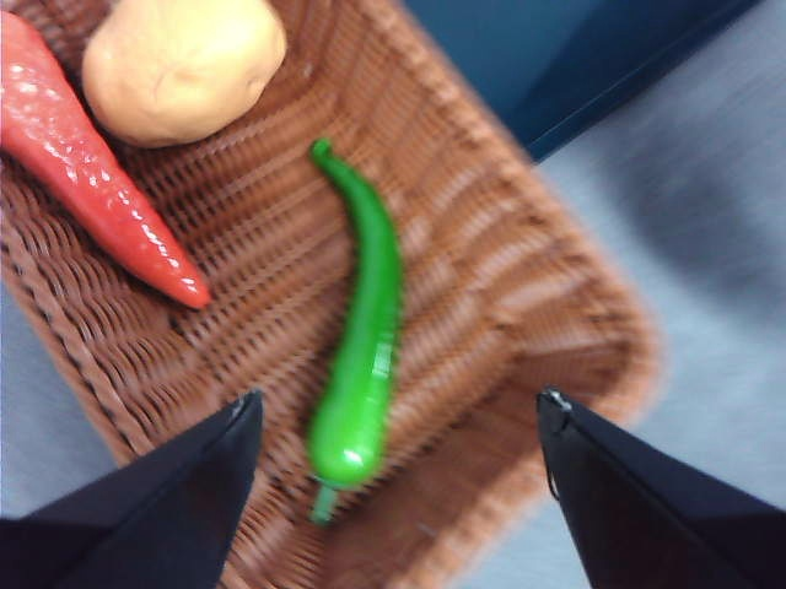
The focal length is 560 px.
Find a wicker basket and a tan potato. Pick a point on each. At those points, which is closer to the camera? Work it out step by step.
Wicker basket: pixel (491, 308), depth ≈ 27.5 cm
Tan potato: pixel (178, 63), depth ≈ 23.6 cm
Compare the depths: 23.6 < 27.5
Closer to the camera: tan potato
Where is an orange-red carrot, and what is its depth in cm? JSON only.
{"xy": [92, 172], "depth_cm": 23.2}
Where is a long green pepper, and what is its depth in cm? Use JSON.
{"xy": [362, 340], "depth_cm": 24.1}
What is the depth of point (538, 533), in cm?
26.6
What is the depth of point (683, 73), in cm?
32.4
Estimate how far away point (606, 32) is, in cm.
32.5
